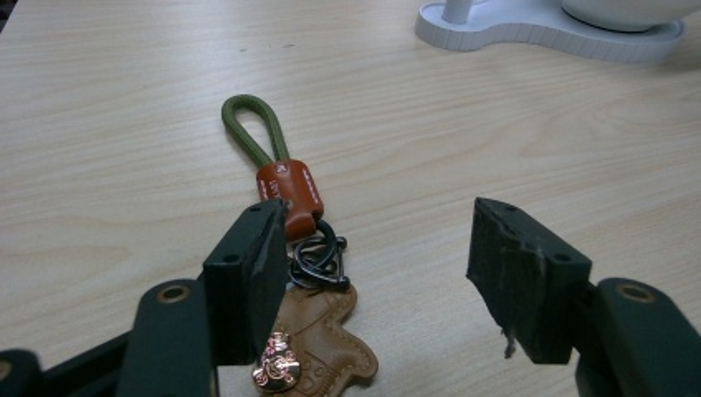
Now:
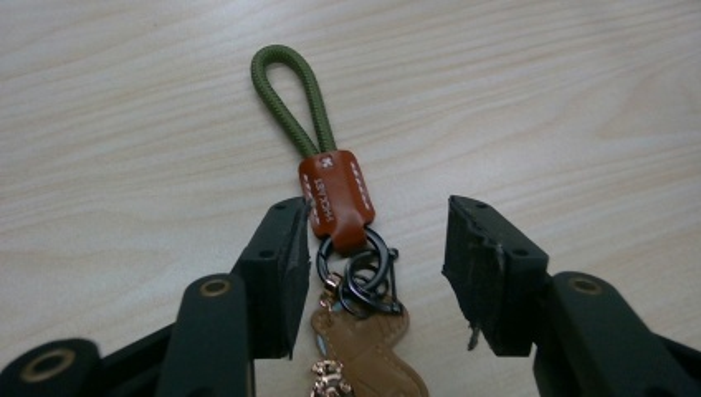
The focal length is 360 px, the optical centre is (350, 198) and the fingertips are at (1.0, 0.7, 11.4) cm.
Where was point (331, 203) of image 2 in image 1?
[283, 198]
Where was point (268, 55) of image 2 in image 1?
[237, 101]
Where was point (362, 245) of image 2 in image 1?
[312, 234]
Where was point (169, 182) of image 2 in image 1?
[137, 193]
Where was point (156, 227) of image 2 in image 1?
[118, 228]
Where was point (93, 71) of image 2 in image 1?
[84, 116]
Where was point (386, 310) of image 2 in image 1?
[333, 286]
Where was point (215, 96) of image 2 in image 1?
[189, 132]
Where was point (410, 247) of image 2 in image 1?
[358, 240]
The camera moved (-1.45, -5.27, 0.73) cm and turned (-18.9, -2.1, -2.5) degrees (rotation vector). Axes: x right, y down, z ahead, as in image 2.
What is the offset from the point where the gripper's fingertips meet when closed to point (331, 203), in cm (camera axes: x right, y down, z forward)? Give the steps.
Match in image 1: (283, 198)
Lens distortion: small
With the camera's turn undone = (283, 198) rotated by (18.9, 2.1, 2.5) degrees = (296, 72)
Disparity in y = 72 - 203 = -131 px
Pixels from centre = 72 - 198 = -126 px
Depth = (focal length * move down - pixels from centre * move ahead) / disparity = (360 * (-5.27) - (-126) * 0.73) / (-131) = (-1897.2 - (-91.98)) / (-131) = -1805.22 / (-131) = 13.8 cm
Right of the camera = (x - centre x) * depth / focal length = (331 - 350) * 13.8 / 360 = -0.7 cm
Down from the camera = (y - centre y) * depth / focal length = (203 - 198) * 13.8 / 360 = 0.2 cm
From the fingertips = (right, down, depth) - fingertips = (-0.7, 0.2, 13.8) - (1.0, 0.7, 11.4) = (-1.7, -0.5, 2.4) cm
Between the fingers? no
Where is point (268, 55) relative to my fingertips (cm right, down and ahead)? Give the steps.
Match in image 1: (237, 101)
Lens distortion: small
With the camera's turn undone = (237, 101) rotated by (18.9, 2.1, 2.5) degrees = (242, -48)
Disparity in y = -48 - 55 = -103 px
Pixels from centre = -48 - 198 = -246 px
Depth = (focal length * move down - pixels from centre * move ahead) / disparity = (360 * (-5.27) - (-246) * 0.73) / (-103) = (-1897.2 - (-179.58)) / (-103) = -1717.62 / (-103) = 16.7 cm
Right of the camera = (x - centre x) * depth / focal length = (268 - 350) * 16.7 / 360 = -3.8 cm
Down from the camera = (y - centre y) * depth / focal length = (55 - 198) * 16.7 / 360 = -6.6 cm
From the fingertips = (right, down, depth) - fingertips = (-3.8, -6.6, 16.7) - (1.0, 0.7, 11.4) = (-4.8, -7.3, 5.3) cm
Between the fingers? no
